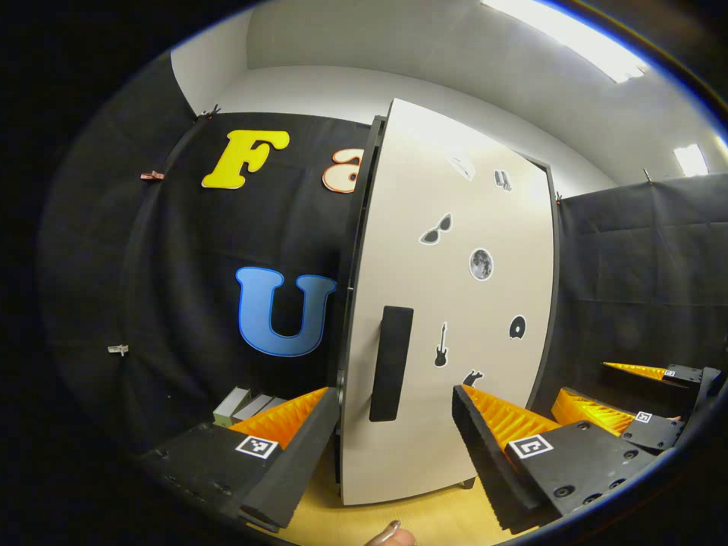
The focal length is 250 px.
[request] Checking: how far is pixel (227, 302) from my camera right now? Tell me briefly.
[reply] Around 68.9 centimeters.
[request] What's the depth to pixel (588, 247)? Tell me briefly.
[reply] Close to 77.6 centimeters.
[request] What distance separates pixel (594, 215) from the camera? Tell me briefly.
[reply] Close to 74.9 centimeters.
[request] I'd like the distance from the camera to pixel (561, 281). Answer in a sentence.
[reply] The camera is 87.9 centimeters from pixel (561, 281).
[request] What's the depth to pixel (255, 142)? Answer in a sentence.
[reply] I'd estimate 72.8 centimeters.
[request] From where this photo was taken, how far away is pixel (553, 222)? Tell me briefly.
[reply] 33.7 centimeters.
